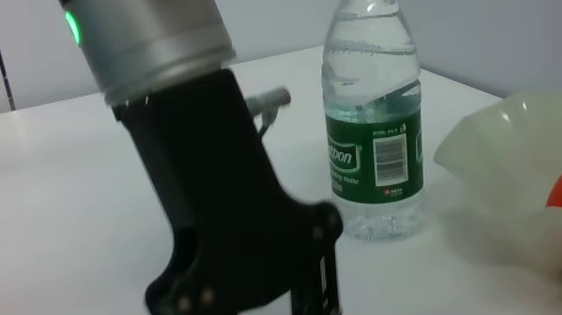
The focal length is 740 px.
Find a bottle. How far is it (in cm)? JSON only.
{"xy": [369, 66], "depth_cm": 42.5}
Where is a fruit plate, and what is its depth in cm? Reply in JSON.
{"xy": [508, 150], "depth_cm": 49.9}
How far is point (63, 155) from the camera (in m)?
0.656
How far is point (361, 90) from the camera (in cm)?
42.9
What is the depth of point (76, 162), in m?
0.638
